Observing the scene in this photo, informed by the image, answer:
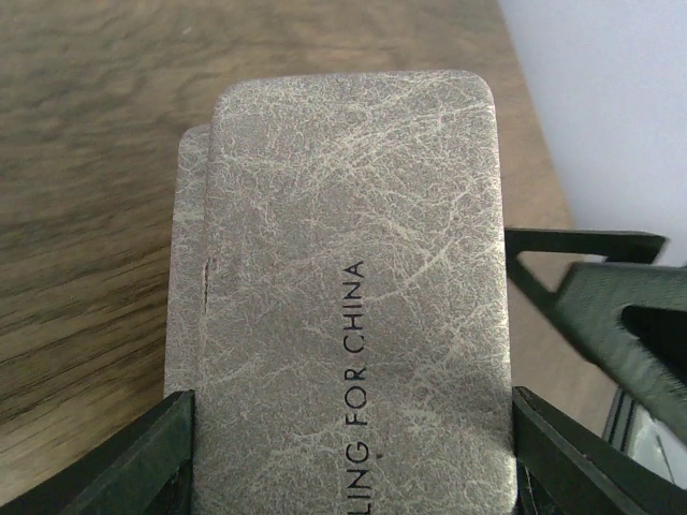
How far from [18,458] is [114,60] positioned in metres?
0.138

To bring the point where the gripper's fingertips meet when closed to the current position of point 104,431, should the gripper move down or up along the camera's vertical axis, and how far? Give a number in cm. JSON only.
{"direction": "down", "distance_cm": 2.0}

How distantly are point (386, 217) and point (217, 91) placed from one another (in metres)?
0.137

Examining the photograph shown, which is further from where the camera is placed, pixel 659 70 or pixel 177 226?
pixel 659 70

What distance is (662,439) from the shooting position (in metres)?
0.578

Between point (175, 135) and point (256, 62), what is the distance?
0.212 feet

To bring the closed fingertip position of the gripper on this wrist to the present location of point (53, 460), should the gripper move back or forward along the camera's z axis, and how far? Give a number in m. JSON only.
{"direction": "forward", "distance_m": 0.028}

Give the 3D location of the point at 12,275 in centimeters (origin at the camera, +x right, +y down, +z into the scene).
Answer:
(-10.0, 0.4, 12.4)

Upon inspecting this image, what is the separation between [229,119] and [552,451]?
0.294ft

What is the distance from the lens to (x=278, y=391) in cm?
8.2

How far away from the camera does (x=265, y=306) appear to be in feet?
0.280

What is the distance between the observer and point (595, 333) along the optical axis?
0.363ft

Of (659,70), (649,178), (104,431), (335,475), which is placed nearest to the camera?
(335,475)

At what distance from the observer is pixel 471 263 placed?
0.278 ft

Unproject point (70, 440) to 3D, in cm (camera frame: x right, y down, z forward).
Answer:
(-8.4, 5.5, 12.6)

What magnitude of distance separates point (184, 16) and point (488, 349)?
18.8 centimetres

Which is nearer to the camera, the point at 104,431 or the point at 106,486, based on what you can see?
the point at 106,486

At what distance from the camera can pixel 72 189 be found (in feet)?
0.458

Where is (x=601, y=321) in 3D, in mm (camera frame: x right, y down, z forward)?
(67, 16, 110)

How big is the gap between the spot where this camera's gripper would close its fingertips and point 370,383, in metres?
0.018

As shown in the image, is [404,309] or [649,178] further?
[649,178]

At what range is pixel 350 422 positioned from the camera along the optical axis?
0.080 meters

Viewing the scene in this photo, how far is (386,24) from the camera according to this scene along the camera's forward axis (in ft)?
0.973

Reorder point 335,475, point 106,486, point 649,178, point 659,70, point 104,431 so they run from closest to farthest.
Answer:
1. point 106,486
2. point 335,475
3. point 104,431
4. point 659,70
5. point 649,178

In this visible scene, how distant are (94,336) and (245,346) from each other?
0.267 ft

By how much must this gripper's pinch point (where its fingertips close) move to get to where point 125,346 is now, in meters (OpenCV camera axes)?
(-0.076, -0.006, 0.047)

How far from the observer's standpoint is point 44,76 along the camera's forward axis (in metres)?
0.140
